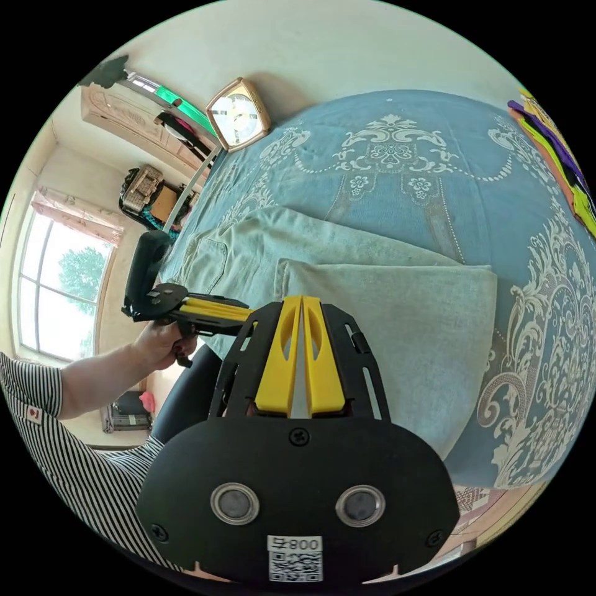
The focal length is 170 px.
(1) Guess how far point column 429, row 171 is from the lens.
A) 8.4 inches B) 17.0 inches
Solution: A)
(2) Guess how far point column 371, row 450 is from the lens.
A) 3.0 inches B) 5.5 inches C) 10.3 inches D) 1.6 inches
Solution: D)
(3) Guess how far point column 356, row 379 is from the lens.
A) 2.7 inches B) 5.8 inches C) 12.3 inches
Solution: A)
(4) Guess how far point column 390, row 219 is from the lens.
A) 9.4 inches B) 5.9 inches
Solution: A)
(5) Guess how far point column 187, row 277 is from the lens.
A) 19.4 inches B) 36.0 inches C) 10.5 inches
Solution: A)
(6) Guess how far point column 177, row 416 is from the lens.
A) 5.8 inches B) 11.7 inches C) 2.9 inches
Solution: B)
